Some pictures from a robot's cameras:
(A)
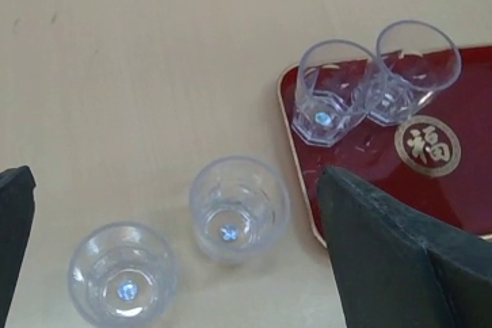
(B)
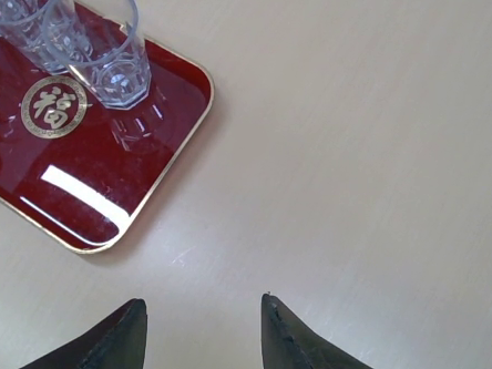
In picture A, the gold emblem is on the right.
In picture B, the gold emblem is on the left.
